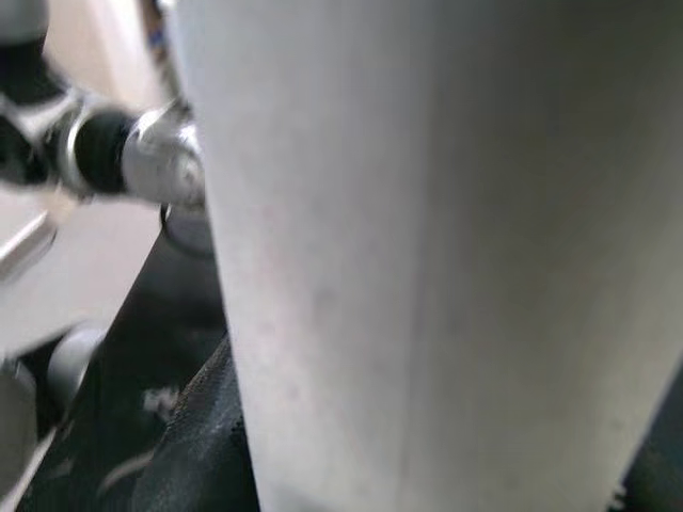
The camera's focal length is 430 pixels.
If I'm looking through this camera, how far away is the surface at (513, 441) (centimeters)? 5.8
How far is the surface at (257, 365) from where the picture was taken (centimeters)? 6.3
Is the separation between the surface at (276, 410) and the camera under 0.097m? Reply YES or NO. YES
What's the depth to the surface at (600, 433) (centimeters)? 6.0
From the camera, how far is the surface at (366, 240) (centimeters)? 4.9
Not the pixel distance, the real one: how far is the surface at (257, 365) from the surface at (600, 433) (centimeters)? 4.9
